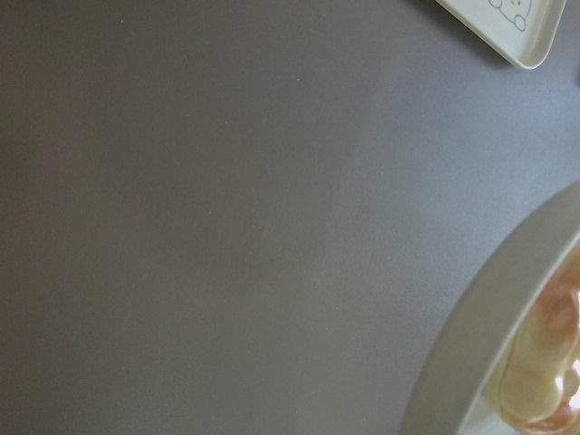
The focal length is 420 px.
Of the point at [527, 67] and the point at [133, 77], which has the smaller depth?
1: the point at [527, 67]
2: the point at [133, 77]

2: the point at [133, 77]

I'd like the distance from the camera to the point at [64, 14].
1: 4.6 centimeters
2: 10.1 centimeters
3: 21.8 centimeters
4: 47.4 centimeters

3: 21.8 centimeters

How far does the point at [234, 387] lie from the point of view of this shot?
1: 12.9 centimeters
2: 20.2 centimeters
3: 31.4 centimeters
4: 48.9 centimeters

3: 31.4 centimeters

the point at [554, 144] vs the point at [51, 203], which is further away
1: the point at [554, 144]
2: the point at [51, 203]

1: the point at [554, 144]

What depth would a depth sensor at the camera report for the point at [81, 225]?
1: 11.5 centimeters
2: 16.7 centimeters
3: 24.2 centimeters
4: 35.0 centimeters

3: 24.2 centimeters

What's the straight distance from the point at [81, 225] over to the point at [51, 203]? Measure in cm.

1.9 centimeters

